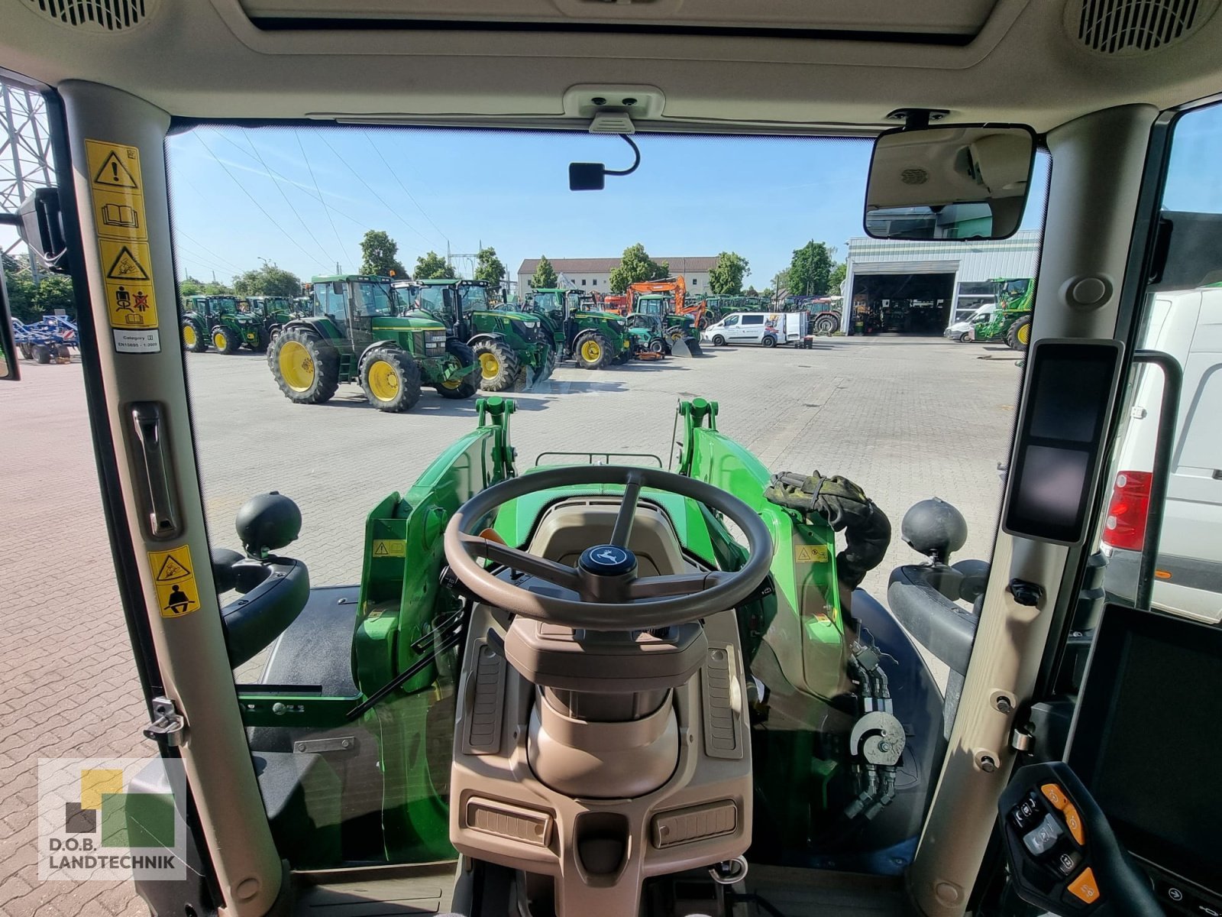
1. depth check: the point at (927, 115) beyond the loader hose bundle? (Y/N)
N
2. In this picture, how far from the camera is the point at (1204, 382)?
Close to 387 cm.
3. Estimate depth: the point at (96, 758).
It's roughly 385 cm from the lens.
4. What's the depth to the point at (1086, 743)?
I'd say 205 cm.
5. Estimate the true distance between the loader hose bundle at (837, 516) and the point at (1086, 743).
Around 113 cm.
